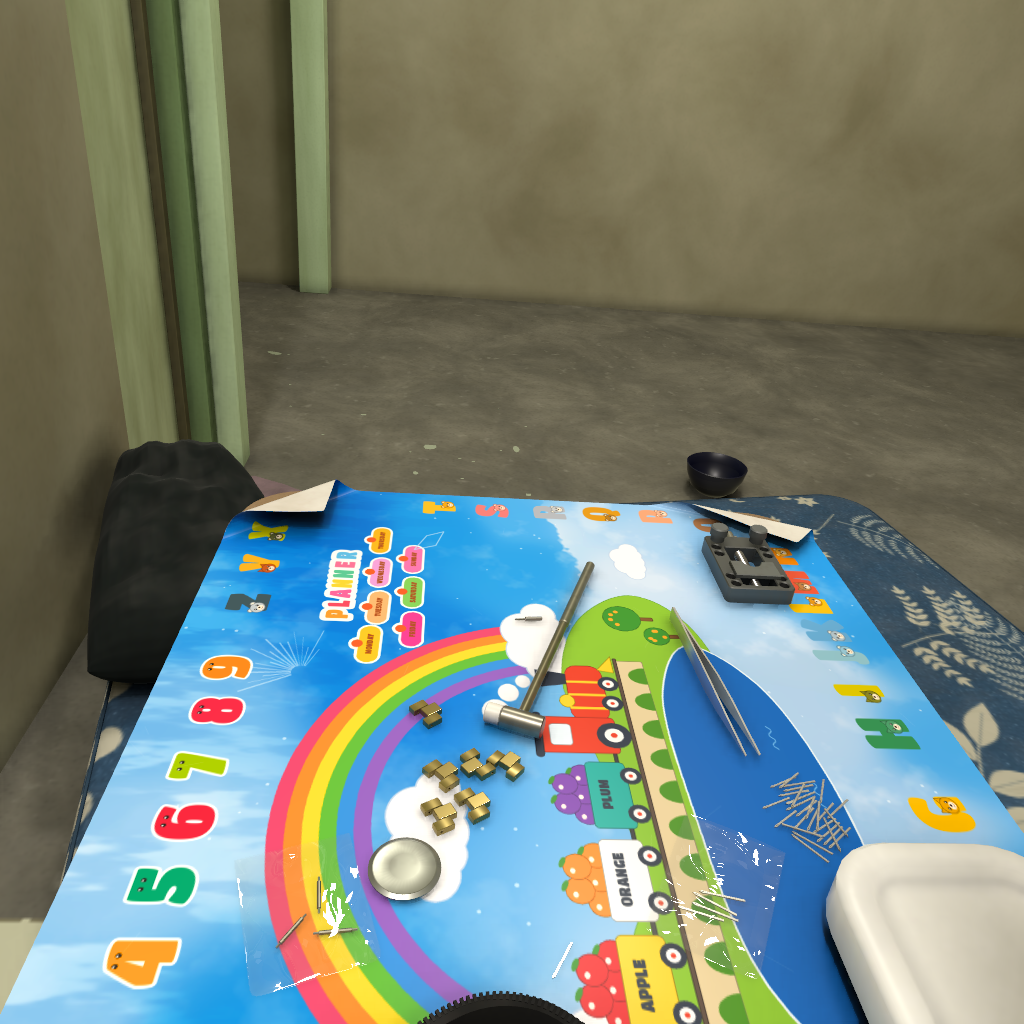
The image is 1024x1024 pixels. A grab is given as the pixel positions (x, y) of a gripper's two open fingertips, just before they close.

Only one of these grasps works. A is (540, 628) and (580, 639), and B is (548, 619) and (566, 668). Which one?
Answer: A

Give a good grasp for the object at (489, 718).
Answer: [[527, 638], [579, 659]]

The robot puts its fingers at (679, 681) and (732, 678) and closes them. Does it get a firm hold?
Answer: Yes

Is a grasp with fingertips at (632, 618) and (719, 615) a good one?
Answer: No

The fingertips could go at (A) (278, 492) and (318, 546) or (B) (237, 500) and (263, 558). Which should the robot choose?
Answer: A

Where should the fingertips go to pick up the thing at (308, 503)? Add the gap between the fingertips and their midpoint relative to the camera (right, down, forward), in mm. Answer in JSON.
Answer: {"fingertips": [[249, 506], [354, 516]], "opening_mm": 71, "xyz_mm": [-141, 0, 567]}

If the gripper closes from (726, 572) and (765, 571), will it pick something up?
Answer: No

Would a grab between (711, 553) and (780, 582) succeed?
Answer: No

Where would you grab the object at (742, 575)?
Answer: [[696, 568], [793, 572]]

